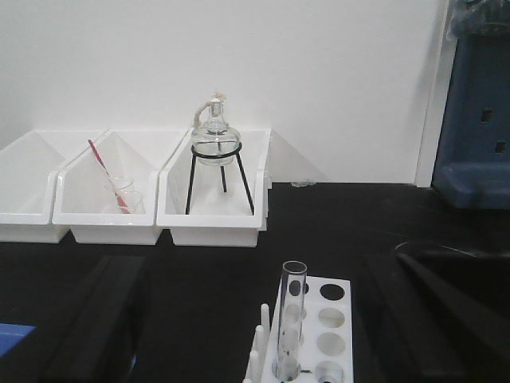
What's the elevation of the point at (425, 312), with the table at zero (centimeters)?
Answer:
30.7 centimetres.
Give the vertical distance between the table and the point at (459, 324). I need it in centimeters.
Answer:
31.3 centimetres.
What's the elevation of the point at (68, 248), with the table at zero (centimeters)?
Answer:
0.0 centimetres.
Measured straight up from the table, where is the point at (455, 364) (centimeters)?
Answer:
31.0 centimetres.
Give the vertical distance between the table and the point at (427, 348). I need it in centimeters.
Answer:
31.0 centimetres.
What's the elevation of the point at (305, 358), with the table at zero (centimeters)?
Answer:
9.7 centimetres.
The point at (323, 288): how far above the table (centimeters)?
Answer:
9.5 centimetres.
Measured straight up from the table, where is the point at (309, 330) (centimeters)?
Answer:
9.6 centimetres.
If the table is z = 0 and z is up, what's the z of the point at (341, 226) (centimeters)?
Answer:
0.0 centimetres.
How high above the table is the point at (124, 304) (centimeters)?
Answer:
31.0 centimetres.
